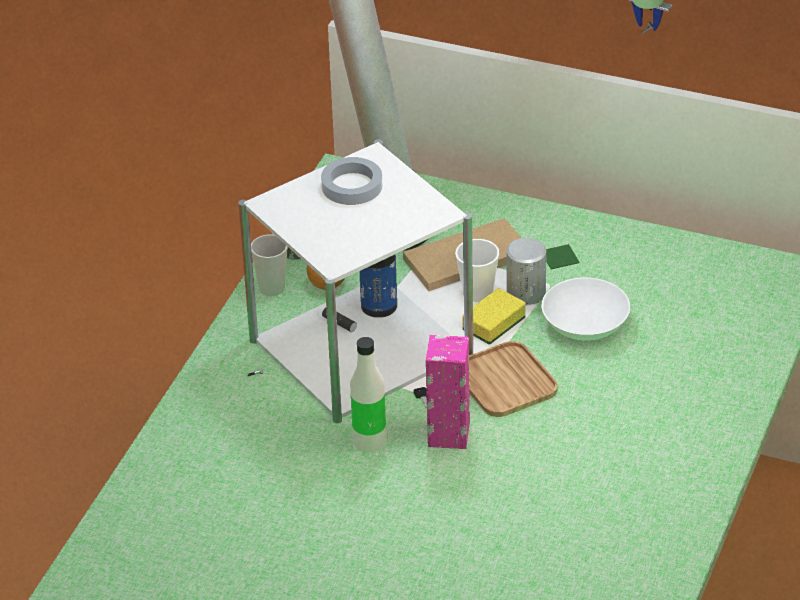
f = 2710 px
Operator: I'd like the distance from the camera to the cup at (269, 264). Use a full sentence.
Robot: The scene depth at the cup at (269, 264) is 16.7 feet.
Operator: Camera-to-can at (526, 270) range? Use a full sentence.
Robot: The depth of the can at (526, 270) is 16.5 feet.
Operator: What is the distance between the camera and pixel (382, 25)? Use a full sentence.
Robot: The distance from the camera to pixel (382, 25) comes out to 22.6 feet.
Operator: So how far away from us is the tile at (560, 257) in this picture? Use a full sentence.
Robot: From the viewpoint of this photo, the tile at (560, 257) is 17.1 feet away.
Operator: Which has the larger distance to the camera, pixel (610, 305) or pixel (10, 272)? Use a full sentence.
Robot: Of pixel (610, 305) and pixel (10, 272), the camera is farther from pixel (10, 272).
